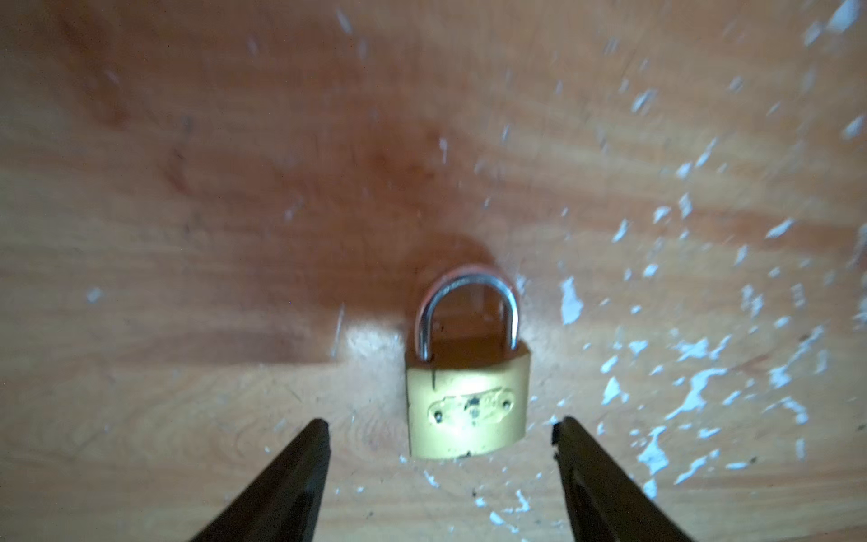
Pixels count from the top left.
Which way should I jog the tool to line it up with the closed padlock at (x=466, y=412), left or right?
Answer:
right
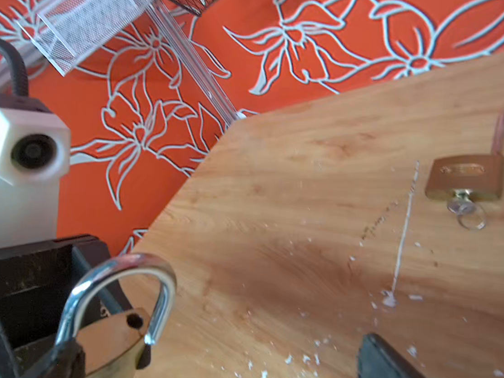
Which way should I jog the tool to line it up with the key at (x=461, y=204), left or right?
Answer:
right
